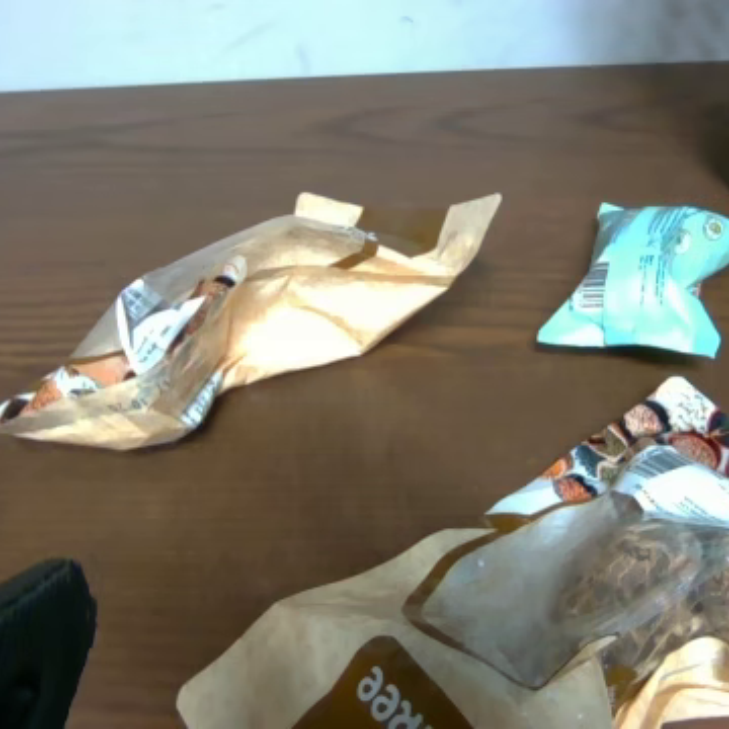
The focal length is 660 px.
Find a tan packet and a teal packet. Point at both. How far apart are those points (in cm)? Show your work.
Tan packet: at (278, 302), depth ≈ 28.8 cm
Teal packet: at (665, 246), depth ≈ 30.3 cm
Offset in the image plane ≈ 17.8 cm
Depth offset = 30.3 − 28.8 = 1.5 cm
Total distance = √(offset in the image plane² + depth offset²) = √(17.8² + 1.5²) = 17.9 cm
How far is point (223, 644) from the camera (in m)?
0.22
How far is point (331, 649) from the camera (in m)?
0.20
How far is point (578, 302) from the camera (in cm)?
30.0
